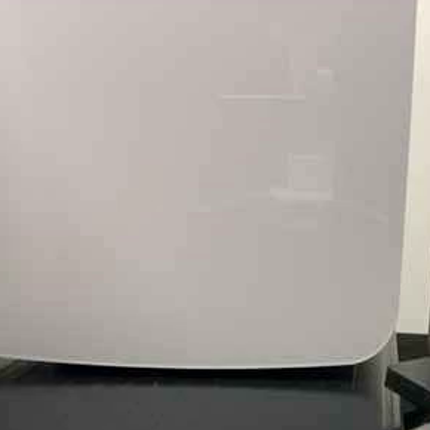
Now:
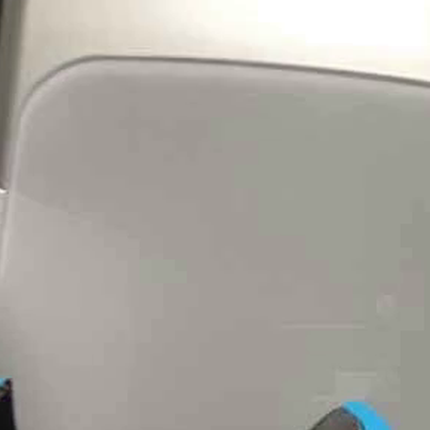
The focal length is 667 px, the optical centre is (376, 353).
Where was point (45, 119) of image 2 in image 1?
out of view
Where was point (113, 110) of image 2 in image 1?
out of view
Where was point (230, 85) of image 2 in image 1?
out of view
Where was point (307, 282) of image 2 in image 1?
out of view
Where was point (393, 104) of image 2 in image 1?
out of view
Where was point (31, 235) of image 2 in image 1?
out of view
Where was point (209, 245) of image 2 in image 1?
out of view
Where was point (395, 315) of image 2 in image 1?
out of view
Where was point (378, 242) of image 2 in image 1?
out of view
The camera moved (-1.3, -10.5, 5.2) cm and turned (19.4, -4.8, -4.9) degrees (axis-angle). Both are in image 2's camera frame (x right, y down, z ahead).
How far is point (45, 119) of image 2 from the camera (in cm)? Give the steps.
In image 1: out of view, so can't triangulate
Depth ≈ 34.0 cm
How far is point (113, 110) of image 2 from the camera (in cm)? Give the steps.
In image 1: out of view, so can't triangulate
Depth ≈ 33.7 cm
